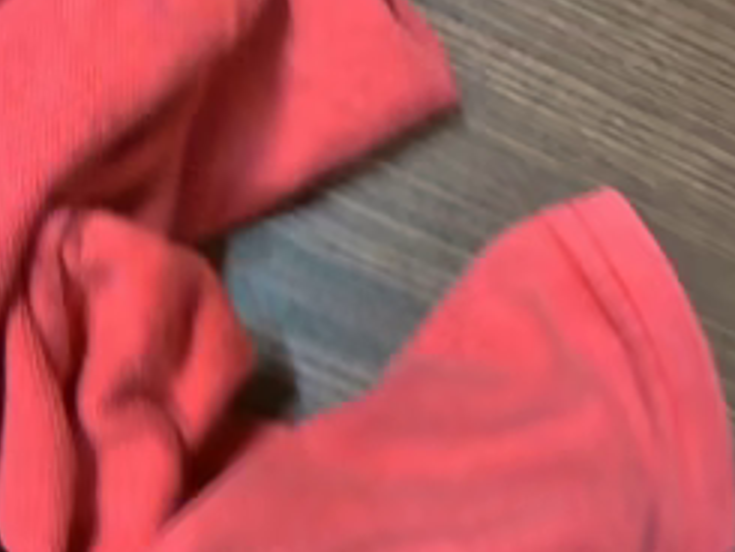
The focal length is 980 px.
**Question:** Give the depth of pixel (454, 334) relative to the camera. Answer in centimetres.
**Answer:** About 16.6cm from the camera.

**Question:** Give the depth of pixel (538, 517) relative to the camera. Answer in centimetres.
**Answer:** About 15.3cm from the camera.

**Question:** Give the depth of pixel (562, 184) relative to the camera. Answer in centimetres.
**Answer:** About 19.0cm from the camera.

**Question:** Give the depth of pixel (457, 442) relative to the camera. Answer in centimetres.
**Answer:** About 15.5cm from the camera.

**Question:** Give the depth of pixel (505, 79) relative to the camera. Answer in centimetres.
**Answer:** About 19.5cm from the camera.

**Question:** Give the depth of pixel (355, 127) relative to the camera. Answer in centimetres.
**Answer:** About 17.7cm from the camera.

